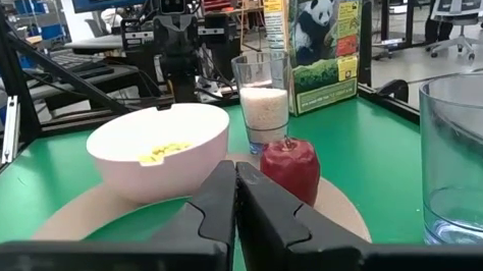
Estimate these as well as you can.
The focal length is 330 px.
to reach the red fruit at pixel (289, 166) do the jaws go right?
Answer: Yes.
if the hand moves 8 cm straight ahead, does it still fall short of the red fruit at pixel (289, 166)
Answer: Yes.
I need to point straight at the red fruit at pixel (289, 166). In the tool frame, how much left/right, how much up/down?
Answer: 7.6 cm right; 10.6 cm down.
